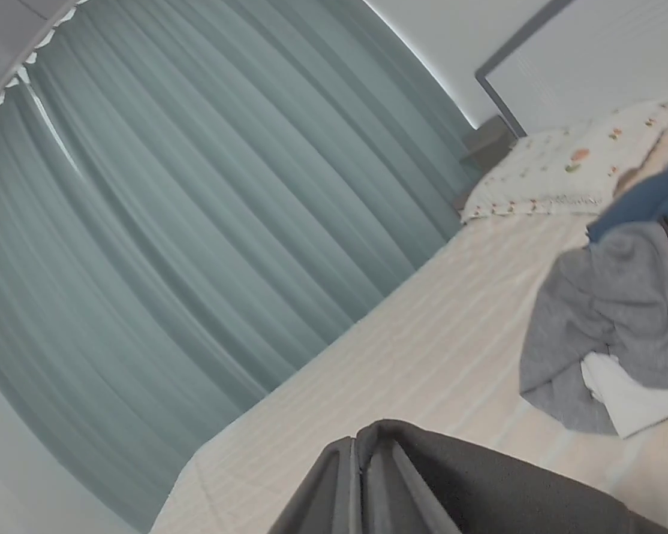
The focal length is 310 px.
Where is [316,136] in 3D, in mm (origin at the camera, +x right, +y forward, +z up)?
(-84, 1397, 611)

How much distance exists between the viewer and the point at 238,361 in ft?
4.864

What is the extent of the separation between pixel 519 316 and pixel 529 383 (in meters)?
0.199

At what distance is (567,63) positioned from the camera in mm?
686

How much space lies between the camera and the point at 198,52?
1.323m

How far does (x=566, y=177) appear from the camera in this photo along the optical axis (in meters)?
0.598

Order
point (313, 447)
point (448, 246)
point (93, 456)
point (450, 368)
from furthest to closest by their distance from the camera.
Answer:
1. point (93, 456)
2. point (448, 246)
3. point (313, 447)
4. point (450, 368)

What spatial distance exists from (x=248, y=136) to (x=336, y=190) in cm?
48.8

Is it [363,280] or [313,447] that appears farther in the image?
[363,280]

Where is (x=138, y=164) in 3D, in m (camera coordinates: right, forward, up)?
(-0.973, 1.372, 0.512)

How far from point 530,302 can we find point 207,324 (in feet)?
4.592

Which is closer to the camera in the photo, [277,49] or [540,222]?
[540,222]

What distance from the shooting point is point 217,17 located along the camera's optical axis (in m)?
1.307

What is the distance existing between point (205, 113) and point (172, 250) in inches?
26.63

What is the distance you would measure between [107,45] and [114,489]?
108.08 inches

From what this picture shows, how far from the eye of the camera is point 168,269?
1433mm

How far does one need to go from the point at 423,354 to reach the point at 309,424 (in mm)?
347

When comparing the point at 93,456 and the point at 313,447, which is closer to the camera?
the point at 313,447

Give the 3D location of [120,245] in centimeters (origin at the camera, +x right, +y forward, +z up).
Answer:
(-109.0, 141.0, 11.6)

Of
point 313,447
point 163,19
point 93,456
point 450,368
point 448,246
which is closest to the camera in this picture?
point 450,368

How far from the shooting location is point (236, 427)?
1118 mm

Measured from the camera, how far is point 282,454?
688mm

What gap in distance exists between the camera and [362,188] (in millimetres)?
1432
